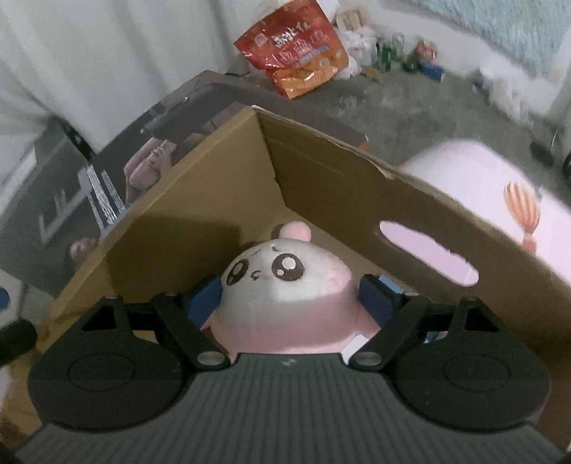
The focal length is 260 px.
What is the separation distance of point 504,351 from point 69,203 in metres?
0.660

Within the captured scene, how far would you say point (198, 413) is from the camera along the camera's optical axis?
0.040 meters

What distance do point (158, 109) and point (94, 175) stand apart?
0.205 meters

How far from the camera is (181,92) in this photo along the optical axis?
20.97 inches

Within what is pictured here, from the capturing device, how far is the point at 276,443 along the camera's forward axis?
0.113 ft

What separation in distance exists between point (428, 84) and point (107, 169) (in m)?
1.356

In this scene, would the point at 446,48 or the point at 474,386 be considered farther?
the point at 446,48

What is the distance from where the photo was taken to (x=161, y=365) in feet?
0.167

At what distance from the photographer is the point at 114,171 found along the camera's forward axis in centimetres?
44.5

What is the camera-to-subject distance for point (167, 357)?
5.4 centimetres

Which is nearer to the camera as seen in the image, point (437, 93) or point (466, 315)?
point (466, 315)

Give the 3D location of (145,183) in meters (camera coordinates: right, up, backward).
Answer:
(-0.248, 0.073, -0.411)

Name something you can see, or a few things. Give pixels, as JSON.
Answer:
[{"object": "pink cushion", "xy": [500, 193]}, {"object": "pink-and-white plush toy", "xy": [282, 286]}, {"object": "open cardboard box", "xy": [200, 186]}]

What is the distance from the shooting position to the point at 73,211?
419 millimetres

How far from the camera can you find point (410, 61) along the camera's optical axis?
3.804 feet

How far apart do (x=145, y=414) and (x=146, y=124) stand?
0.605 meters

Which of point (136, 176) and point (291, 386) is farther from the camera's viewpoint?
point (136, 176)

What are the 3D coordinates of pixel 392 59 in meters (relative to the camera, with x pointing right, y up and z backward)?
(0.554, 0.904, -1.185)
